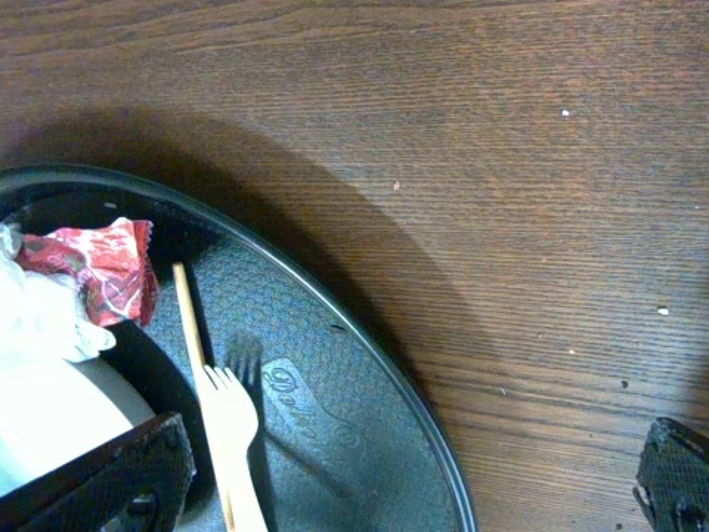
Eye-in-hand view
If this photo were printed and then turned round through a full circle, which side would the fork at <234, 414> be on, right or left?
A: right B: left
B: left
To lose sight of the fork at <234, 414> as quickly as possible by panning, which way should the camera go, left or right?
A: right B: left
A: right
Treated as a south-up map, would the white tissue at <21, 302> lie to the south of the fork at <234, 414>?
A: no B: yes
B: yes
Which way should the white tissue at <21, 302> be pushed to move it toward the middle of the photo, left or right?
A: left B: right
B: right
